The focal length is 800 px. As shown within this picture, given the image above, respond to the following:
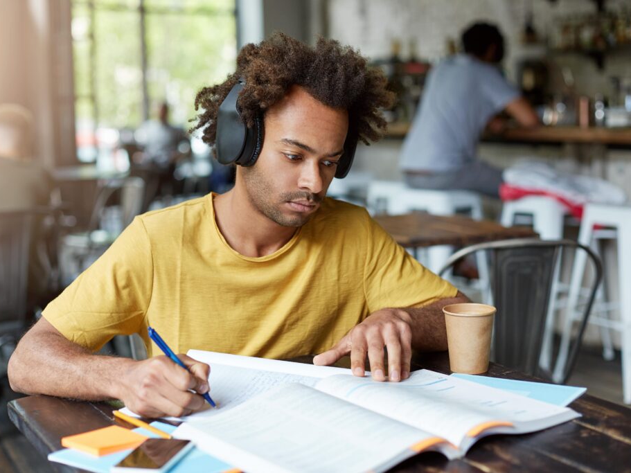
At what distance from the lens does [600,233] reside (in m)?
3.47

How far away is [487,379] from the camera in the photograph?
122cm

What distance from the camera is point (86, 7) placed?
365 inches

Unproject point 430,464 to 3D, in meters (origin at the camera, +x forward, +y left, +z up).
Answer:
(0.92, -0.13, -0.26)

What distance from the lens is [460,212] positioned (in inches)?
158

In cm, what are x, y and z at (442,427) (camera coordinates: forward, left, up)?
(95, -15, -23)

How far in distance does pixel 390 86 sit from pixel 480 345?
79 centimetres

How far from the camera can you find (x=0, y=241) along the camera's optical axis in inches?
117

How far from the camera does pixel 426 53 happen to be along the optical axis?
6225mm

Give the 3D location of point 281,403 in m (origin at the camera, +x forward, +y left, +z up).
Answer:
(1.03, 0.04, -0.21)

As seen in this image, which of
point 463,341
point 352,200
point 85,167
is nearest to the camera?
point 463,341

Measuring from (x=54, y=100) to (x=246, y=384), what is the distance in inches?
321

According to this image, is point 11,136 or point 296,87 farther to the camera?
point 11,136

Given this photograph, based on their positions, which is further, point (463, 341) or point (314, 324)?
point (314, 324)

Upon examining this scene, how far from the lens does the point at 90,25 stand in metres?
9.13

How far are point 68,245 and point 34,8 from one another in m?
4.73

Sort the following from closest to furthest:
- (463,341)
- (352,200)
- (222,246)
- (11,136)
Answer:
(463,341), (222,246), (11,136), (352,200)

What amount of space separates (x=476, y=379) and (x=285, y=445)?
419mm

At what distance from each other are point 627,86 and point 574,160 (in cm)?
92

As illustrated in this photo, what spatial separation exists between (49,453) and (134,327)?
1.59ft

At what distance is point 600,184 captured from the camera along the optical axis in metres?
3.56

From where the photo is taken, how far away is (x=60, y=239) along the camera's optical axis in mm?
4621

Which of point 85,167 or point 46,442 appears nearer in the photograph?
point 46,442
